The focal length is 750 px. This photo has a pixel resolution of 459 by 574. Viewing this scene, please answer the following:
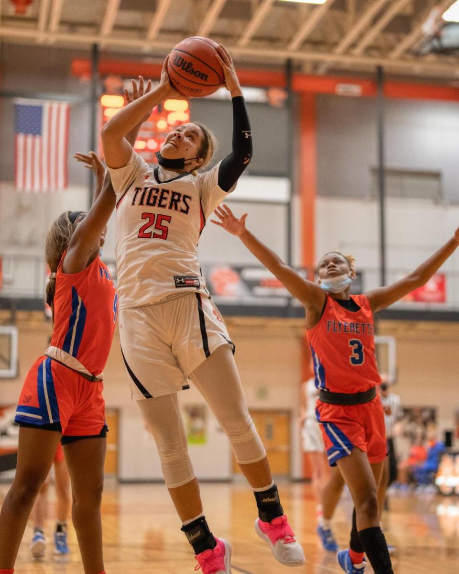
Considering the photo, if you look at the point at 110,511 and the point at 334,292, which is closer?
the point at 334,292

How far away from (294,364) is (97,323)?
15.7 metres

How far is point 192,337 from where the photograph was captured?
3.31 metres

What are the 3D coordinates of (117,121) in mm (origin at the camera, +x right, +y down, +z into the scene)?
(-493, -729, 3322)

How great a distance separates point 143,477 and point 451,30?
12.1 meters

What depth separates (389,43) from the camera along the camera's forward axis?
1869 cm

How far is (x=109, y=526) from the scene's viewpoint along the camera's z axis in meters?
8.26

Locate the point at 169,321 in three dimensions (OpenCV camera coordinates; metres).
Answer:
(-0.26, 0.15, 3.33)

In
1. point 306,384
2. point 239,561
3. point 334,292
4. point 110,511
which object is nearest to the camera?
point 334,292

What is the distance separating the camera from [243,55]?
18938mm

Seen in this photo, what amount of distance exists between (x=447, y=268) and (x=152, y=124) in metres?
8.56

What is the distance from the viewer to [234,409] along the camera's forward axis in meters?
3.35

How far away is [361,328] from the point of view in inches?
179

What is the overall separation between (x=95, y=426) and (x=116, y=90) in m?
14.2

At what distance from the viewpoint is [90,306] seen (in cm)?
370

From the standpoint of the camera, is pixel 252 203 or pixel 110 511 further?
pixel 252 203

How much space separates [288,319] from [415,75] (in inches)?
305

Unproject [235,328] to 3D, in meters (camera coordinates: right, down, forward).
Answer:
(0.15, 1.05, 18.92)

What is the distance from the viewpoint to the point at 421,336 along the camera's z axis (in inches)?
776

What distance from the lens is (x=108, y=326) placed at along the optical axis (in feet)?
12.4

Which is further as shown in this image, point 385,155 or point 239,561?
point 385,155

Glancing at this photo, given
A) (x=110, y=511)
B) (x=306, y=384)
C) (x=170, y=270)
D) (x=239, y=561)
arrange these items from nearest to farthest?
(x=170, y=270), (x=239, y=561), (x=306, y=384), (x=110, y=511)

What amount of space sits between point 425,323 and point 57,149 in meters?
9.52
